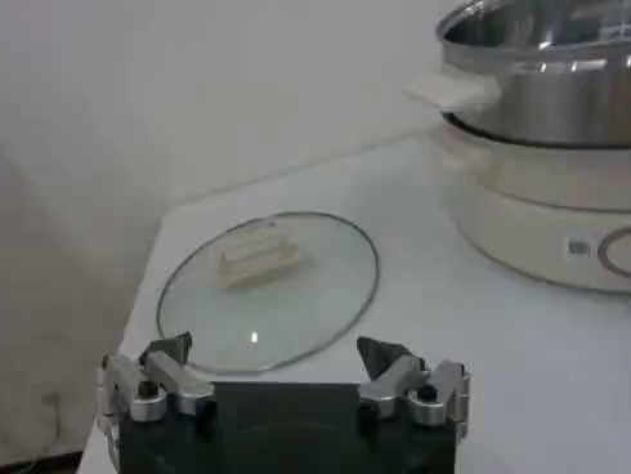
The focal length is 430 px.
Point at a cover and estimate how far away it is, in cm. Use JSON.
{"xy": [271, 290], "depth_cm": 51.7}
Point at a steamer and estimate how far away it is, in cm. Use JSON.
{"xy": [567, 142], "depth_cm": 30.5}
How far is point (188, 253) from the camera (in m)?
0.654
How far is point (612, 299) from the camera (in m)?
0.363
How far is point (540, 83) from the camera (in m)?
0.296
